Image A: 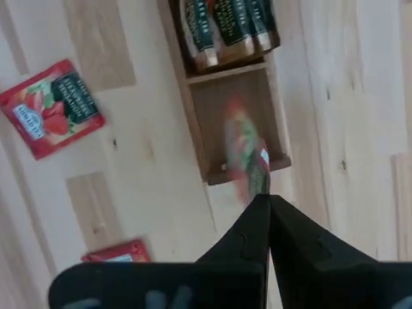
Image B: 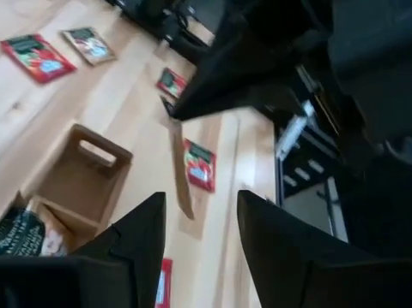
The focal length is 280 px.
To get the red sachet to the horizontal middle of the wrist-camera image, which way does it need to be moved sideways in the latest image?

right

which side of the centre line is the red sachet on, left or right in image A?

left

